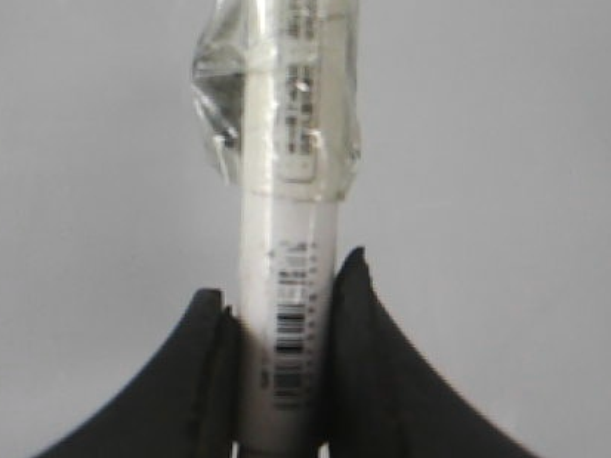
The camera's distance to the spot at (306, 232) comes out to 0.109m.
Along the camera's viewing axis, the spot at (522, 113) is 0.234m out.
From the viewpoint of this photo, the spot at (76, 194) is 0.212m away.
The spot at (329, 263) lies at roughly 0.112m from the camera.
